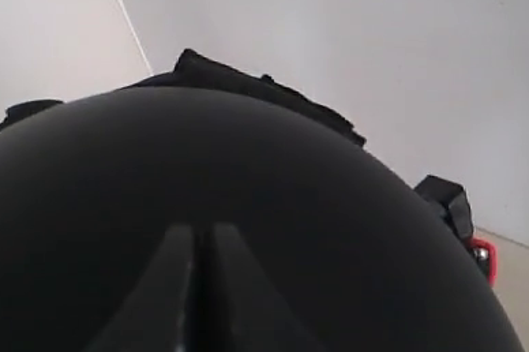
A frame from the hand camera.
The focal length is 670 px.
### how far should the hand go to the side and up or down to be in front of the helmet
0.5cm to the left / 1.4cm up

